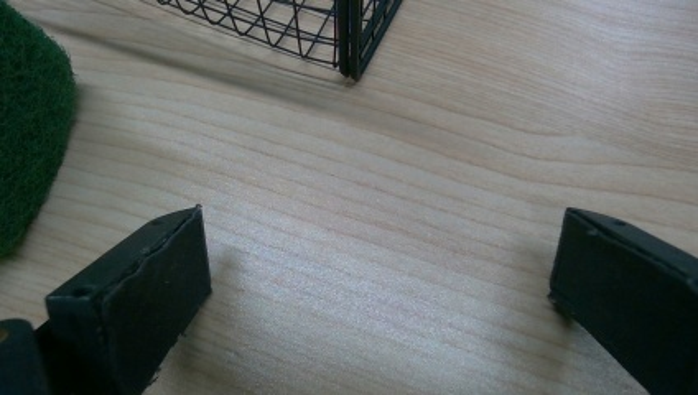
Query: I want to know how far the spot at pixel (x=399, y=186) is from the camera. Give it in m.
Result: 0.11 m.
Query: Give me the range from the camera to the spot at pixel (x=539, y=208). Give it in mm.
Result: 105 mm.
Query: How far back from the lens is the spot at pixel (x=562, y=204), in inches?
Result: 4 in.
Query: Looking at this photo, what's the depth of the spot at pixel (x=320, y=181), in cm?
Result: 11 cm.
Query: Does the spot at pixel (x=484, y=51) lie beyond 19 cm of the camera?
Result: Nope.
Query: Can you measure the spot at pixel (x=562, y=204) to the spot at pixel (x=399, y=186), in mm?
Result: 49 mm.
